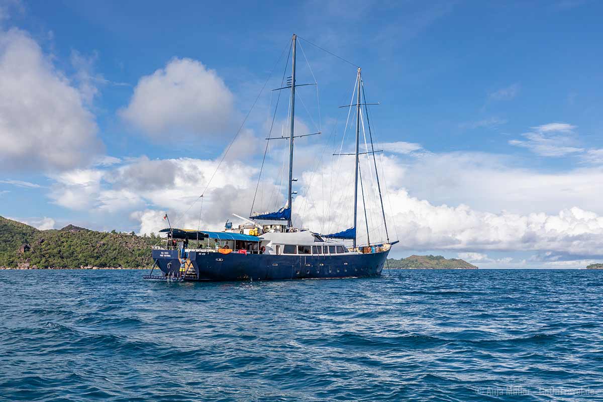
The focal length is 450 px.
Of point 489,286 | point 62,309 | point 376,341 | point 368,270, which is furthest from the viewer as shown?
point 368,270

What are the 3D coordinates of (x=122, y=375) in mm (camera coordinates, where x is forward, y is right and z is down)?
(11711, -4687, 4582)

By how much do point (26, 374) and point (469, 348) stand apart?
528 inches

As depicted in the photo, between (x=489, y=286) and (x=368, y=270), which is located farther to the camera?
(x=368, y=270)

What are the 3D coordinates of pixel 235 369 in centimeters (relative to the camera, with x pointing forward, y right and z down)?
(1242, -184, 468)

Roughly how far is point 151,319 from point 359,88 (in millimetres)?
54331

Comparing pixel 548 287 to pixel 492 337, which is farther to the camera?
pixel 548 287

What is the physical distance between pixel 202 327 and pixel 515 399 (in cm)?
1278

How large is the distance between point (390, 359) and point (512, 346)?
5.10 meters

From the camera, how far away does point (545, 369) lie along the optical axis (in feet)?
41.8

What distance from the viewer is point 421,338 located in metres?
16.9

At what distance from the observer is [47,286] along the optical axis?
158 feet

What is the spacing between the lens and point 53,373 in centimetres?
1188

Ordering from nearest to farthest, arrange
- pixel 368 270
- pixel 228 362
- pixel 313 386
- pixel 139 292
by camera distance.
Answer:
pixel 313 386
pixel 228 362
pixel 139 292
pixel 368 270

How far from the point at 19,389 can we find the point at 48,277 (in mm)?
75657

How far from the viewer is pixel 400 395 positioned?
10.3 m

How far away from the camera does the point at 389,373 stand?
12227mm

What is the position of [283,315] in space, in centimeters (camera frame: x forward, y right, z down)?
(2308, -92, 591)

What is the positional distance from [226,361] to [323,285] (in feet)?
103

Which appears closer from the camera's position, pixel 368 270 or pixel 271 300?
pixel 271 300

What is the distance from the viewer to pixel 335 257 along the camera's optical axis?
53188 mm

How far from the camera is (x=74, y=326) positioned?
766 inches

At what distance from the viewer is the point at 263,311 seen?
24.3 meters
